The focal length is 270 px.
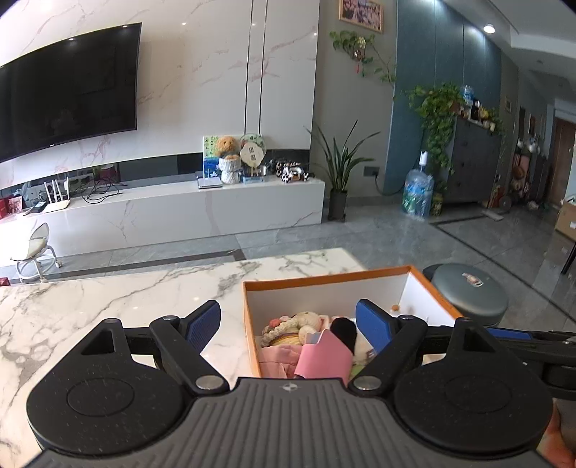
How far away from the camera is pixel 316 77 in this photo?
1.677 meters

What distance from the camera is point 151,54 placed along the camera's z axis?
3.892ft

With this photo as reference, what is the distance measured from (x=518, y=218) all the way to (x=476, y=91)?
1.723m

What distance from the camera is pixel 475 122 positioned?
2.044 meters

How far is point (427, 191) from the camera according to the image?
2.050m

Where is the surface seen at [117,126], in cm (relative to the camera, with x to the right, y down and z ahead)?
(-99.5, -66.4, 122.7)

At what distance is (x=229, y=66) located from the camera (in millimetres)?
1417

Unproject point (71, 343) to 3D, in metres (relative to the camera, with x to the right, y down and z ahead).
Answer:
(-0.393, 0.186, 0.338)

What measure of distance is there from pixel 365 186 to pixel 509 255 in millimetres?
1420

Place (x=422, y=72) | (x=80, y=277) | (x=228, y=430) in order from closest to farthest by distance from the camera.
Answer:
(x=228, y=430), (x=80, y=277), (x=422, y=72)

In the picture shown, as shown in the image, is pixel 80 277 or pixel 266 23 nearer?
pixel 80 277

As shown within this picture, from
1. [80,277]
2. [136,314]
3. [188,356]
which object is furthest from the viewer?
[80,277]

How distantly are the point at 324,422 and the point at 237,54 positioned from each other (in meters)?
1.857

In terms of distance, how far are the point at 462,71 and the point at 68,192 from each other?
3.741m

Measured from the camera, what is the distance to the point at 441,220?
84.63 inches

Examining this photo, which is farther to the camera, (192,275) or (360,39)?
(360,39)

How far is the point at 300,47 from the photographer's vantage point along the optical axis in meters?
1.510

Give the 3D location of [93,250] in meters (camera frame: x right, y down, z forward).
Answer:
(-1.202, 0.059, 1.329)

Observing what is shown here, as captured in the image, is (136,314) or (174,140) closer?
(136,314)

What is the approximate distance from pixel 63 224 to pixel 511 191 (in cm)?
542.1

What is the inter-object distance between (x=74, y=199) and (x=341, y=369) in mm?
1791

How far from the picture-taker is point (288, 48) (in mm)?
1490

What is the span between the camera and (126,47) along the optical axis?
40.18 inches
